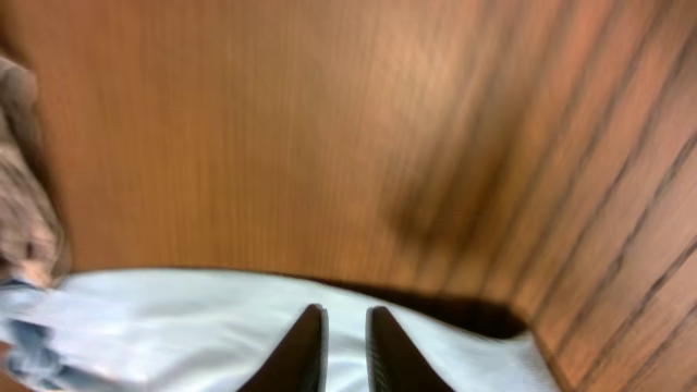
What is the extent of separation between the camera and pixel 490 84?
0.102 m

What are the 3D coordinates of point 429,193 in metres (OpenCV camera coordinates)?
(0.029, 0.000, 0.122)

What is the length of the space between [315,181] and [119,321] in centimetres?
24.8

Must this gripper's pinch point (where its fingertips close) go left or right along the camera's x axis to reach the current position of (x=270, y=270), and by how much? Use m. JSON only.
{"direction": "left", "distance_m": 0.037}

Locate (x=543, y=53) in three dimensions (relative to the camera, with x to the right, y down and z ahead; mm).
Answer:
(54, -38, 95)

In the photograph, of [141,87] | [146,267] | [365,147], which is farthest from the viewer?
[146,267]

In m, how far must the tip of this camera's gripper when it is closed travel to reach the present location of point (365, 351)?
0.082

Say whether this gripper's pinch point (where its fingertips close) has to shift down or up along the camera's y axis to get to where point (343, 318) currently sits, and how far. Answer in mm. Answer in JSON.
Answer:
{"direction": "down", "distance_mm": 22}

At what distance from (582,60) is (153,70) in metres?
0.157

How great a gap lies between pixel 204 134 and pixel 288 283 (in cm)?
7.9

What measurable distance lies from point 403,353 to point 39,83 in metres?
0.239

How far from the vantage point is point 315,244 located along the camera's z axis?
0.149 meters

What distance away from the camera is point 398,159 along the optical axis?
0.122 metres

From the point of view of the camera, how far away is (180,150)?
16.3 centimetres

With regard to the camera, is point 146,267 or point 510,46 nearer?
point 510,46

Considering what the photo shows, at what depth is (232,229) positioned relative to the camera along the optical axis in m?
0.169

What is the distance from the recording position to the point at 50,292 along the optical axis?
28.9 centimetres

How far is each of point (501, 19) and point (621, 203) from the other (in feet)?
0.211

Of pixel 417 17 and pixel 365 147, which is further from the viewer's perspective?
pixel 365 147

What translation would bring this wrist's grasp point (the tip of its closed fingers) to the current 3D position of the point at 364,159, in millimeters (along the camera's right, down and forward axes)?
(7, -47, 32)

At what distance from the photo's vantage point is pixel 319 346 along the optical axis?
0.081m

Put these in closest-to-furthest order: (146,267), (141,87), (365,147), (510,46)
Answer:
(510,46) < (365,147) < (141,87) < (146,267)

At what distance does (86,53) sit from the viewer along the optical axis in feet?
0.542

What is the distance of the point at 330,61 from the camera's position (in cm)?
11.7

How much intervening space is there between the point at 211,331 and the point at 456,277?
0.168 m

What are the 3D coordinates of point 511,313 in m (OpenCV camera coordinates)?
(0.065, 0.046, 0.136)

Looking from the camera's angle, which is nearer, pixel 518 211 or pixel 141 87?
pixel 518 211
